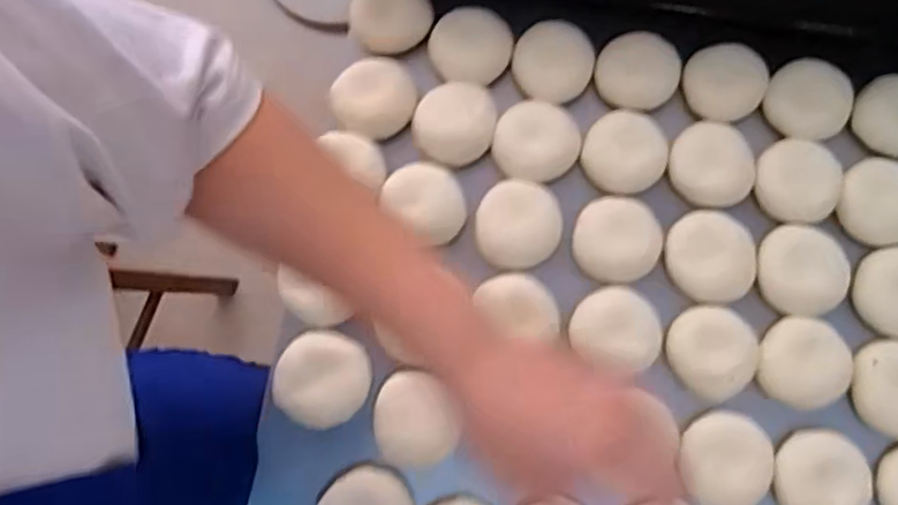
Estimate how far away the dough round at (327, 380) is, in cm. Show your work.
Edge pixels: (271, 380), (372, 380)
Real size ~ 7.8 cm
Apparent size = 372 - 271 = 101 px
Focal length ~ 690 px
Depth = focal length * real size / apparent size = 690 * 7.8 / 101 = 53.3 cm
